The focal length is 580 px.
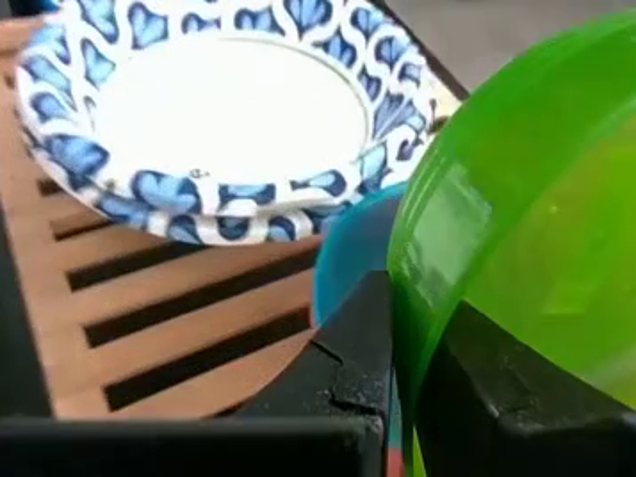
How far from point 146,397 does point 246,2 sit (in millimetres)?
214

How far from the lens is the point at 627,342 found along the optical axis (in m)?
0.141

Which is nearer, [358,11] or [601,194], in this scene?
[601,194]

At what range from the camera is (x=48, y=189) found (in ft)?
0.874

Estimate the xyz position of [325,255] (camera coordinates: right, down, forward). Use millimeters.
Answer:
(3, 6, 198)

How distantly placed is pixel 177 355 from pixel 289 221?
66 millimetres

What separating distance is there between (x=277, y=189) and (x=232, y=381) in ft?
0.240

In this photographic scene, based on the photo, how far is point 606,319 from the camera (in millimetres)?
140

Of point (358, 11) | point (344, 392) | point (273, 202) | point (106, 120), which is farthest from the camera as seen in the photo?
point (358, 11)

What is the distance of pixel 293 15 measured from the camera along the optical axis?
0.317 m

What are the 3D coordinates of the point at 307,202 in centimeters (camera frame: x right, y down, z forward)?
(-0.4, -1.4, 21.3)

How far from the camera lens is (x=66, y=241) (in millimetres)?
251

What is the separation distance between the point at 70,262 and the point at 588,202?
0.657ft

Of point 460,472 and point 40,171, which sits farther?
point 40,171

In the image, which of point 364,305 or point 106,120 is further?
point 106,120

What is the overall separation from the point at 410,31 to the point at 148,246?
2.084 meters

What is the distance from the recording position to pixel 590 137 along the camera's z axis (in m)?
0.070

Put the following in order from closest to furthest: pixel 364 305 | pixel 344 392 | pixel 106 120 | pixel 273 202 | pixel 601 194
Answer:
pixel 344 392 < pixel 364 305 < pixel 601 194 < pixel 273 202 < pixel 106 120

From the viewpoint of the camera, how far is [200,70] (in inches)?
12.26

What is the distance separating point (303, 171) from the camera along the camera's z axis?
10.98 inches

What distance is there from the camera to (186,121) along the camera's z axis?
0.286 metres

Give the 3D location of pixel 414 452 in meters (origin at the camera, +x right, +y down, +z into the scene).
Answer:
(0.015, 0.034, 0.093)

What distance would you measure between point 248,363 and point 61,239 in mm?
101
